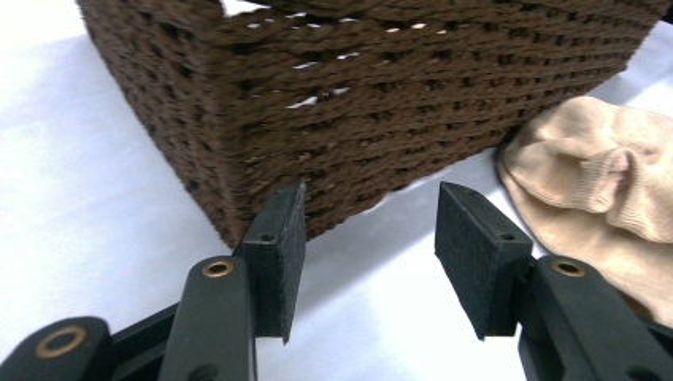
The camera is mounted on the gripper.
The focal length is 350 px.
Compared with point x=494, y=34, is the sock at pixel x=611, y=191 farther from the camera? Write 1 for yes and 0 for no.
1
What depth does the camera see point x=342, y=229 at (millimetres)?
170 millimetres
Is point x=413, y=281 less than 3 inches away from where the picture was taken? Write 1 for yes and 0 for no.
0
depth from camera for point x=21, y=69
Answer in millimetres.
229 millimetres
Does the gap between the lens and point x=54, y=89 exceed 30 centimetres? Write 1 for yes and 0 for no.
0
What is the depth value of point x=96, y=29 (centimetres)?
20.7 centimetres
